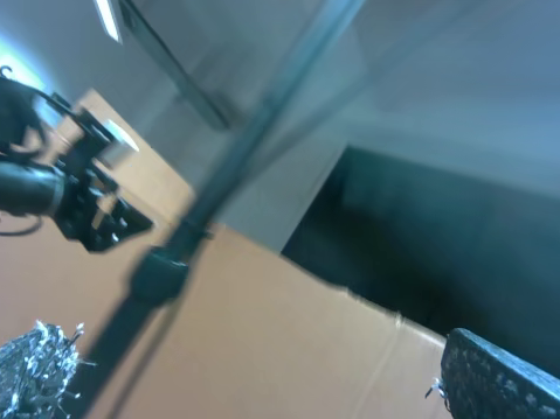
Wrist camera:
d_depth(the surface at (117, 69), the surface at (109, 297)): 2.494 m
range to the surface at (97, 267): 1.122 m
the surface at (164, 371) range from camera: 1.121 m
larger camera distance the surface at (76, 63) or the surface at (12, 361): the surface at (76, 63)
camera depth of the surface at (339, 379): 0.912 m
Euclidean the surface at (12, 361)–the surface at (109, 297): 1.212 m
